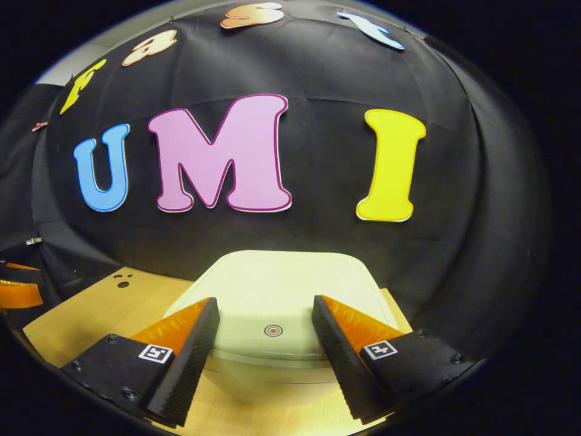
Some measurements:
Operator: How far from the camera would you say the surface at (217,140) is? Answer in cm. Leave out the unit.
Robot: 37.3
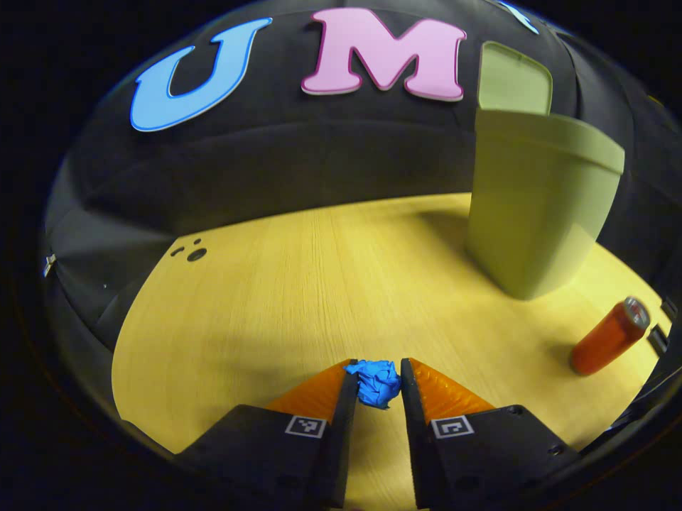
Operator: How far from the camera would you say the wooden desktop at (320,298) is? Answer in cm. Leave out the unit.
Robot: 30.9
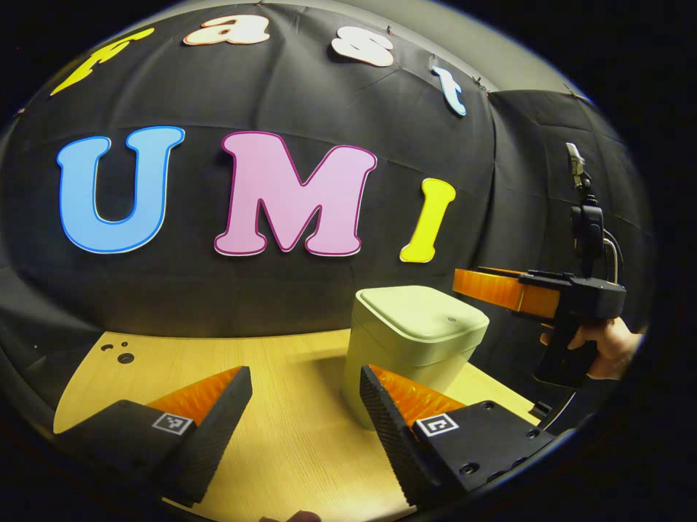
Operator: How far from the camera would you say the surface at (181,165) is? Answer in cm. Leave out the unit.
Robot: 33.5
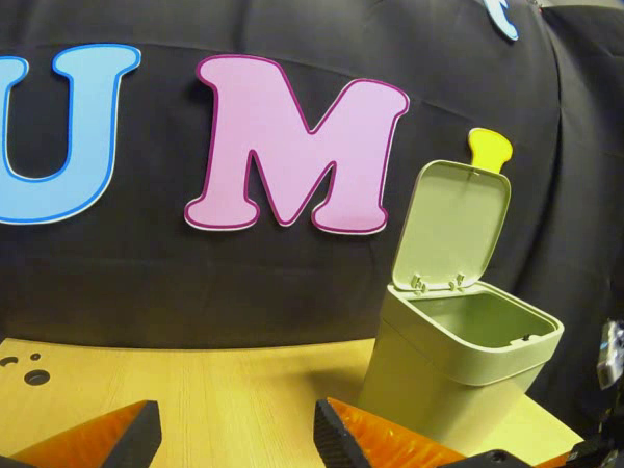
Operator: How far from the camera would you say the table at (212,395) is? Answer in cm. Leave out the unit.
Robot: 49.2
